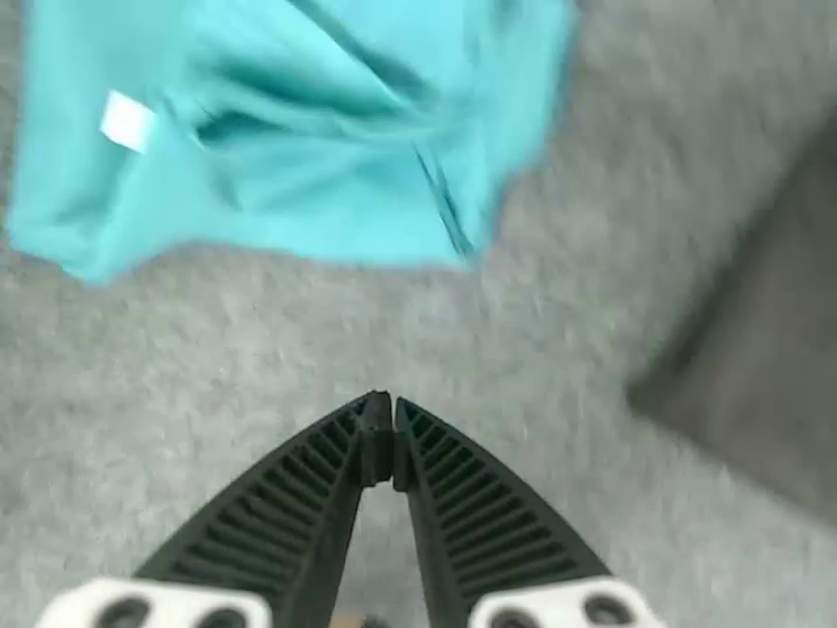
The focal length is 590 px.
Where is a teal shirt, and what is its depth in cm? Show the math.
Location: (288, 131)
Endpoints: (17, 141), (543, 141)
Size in pixels = 543 − 17 = 526 px
True size ≈ 17.6 cm
Distance = focal length × true size / size in pixels = 590 × 17.6 / 526 = 19.7 cm
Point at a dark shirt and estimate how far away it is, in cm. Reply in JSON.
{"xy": [759, 378], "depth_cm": 22.9}
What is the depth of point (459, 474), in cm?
10.6
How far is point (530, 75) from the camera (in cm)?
18.5
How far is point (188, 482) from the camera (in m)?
0.256
